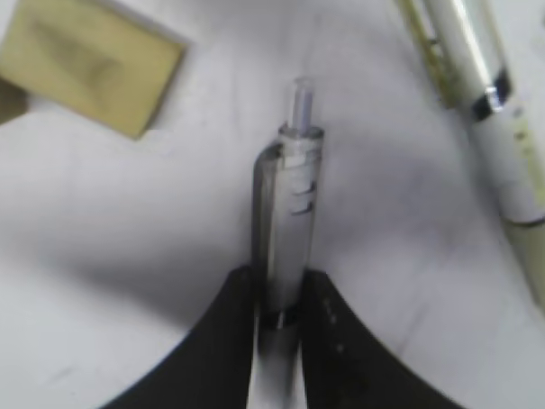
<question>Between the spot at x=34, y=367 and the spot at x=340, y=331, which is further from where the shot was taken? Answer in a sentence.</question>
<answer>Of the two, the spot at x=340, y=331 and the spot at x=34, y=367, the farther is the spot at x=34, y=367.</answer>
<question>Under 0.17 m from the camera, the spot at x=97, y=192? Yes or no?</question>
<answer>Yes</answer>
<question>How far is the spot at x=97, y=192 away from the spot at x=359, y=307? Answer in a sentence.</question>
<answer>Measured in 3D, the distance from the spot at x=97, y=192 to the spot at x=359, y=307 is 0.078 m.</answer>
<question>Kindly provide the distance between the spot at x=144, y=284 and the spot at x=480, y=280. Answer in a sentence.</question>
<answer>The spot at x=144, y=284 and the spot at x=480, y=280 sit about 0.094 m from each other.</answer>
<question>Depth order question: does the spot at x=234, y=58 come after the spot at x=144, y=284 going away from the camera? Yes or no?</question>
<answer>No</answer>
